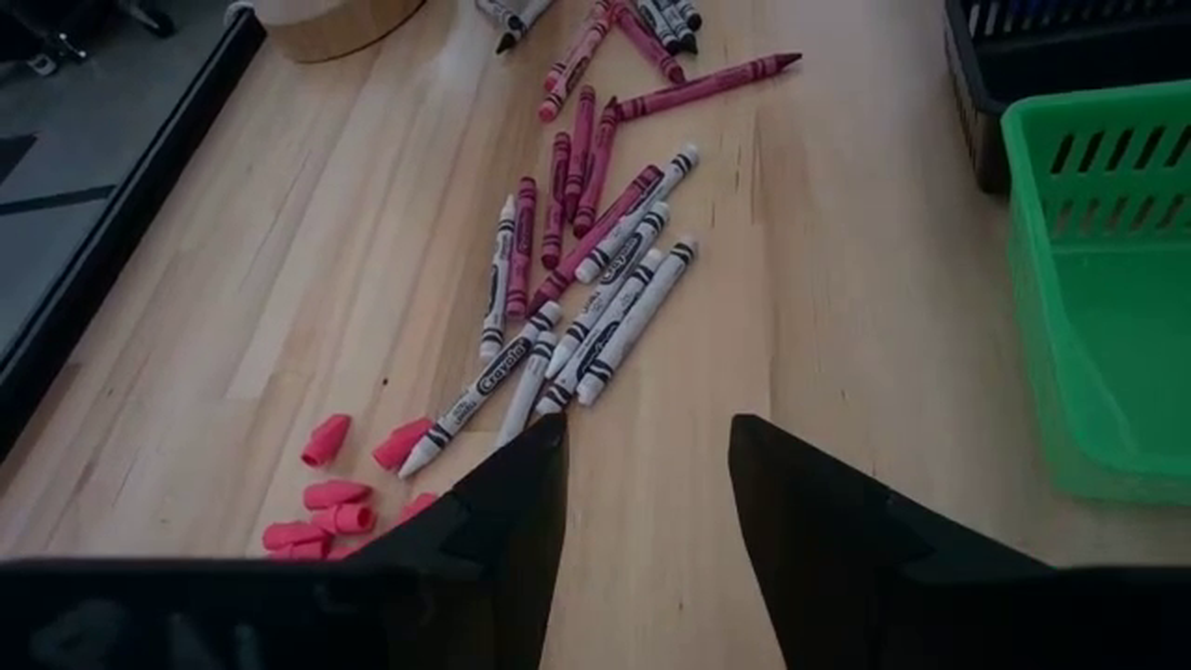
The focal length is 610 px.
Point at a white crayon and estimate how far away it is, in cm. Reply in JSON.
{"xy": [618, 345], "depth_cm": 23.2}
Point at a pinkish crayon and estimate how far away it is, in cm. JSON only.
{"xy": [763, 67], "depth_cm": 29.3}
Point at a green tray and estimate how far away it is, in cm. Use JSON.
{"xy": [1098, 149], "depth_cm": 17.9}
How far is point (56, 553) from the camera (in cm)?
26.4
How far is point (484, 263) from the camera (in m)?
0.284
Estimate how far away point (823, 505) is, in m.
0.072
